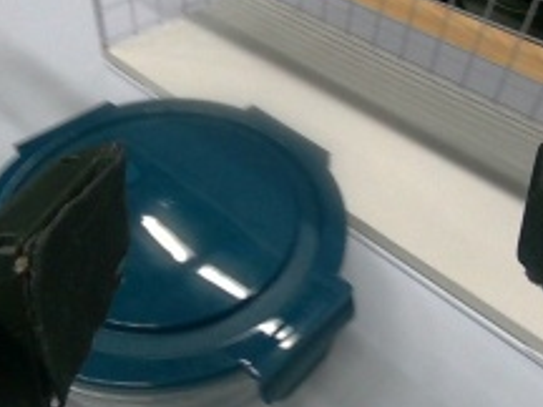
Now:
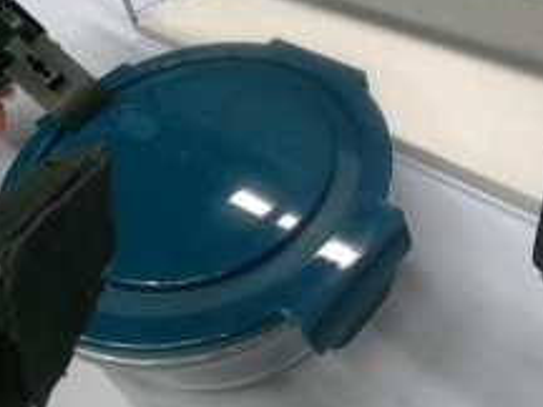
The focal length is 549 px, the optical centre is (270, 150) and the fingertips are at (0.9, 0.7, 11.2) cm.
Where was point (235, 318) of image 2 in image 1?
[191, 366]
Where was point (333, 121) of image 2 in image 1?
[297, 195]
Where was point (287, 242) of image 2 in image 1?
[251, 303]
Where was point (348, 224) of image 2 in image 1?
[303, 292]
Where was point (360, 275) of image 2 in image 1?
[312, 336]
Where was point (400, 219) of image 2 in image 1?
[349, 292]
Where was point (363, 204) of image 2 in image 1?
[317, 275]
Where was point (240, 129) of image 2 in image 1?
[214, 189]
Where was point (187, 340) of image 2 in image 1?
[140, 380]
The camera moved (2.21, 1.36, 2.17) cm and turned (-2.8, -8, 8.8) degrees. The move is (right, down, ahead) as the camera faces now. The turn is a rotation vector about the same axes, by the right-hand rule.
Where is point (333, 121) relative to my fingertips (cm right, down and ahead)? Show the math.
Match in image 1: (297, 195)
Lens distortion: small
Corrected for the turn = (297, 195) rotated by (2.8, 8, -8.8) degrees = (379, 158)
Disparity in x = 379 - 333 = 46 px
Pixels from centre = 379 - 270 = 109 px
Depth = (focal length * move right - pixels from centre * move ahead) / disparity = (549 * 2.21 - 109 * 2.17) / 46 = (1213.29 - 236.53) / 46 = 976.76 / 46 = 21.2 cm
Right of the camera = (x - centre x) * depth / focal length = (333 - 270) * 21.2 / 549 = 2.4 cm
Down from the camera = (y - centre y) * depth / focal length = (121 - 150) * 21.2 / 549 = -1.1 cm
Offset = (right, down, depth) - fingertips = (2.4, -1.1, 21.2) - (0.9, 0.7, 11.2) = (1.5, -1.8, 10.0) cm
Between the fingers? no
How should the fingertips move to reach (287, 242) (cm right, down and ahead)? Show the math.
Match in image 1: (251, 303)
Lens distortion: small
Corrected for the turn = (251, 303) rotated by (2.8, 8, -8.8) degrees = (349, 271)
Disparity in x = 349 - 287 = 62 px
Pixels from centre = 349 - 270 = 79 px
Depth = (focal length * move right - pixels from centre * move ahead) / disparity = (549 * 2.21 - 79 * 2.17) / 62 = (1213.29 - 171.43) / 62 = 1041.86 / 62 = 16.8 cm
Right of the camera = (x - centre x) * depth / focal length = (287 - 270) * 16.8 / 549 = 0.5 cm
Down from the camera = (y - centre y) * depth / focal length = (242 - 150) * 16.8 / 549 = 2.8 cm
Offset = (right, down, depth) - fingertips = (0.5, 2.8, 16.8) - (0.9, 0.7, 11.2) = (-0.4, 2.1, 5.6) cm
Between the fingers? no
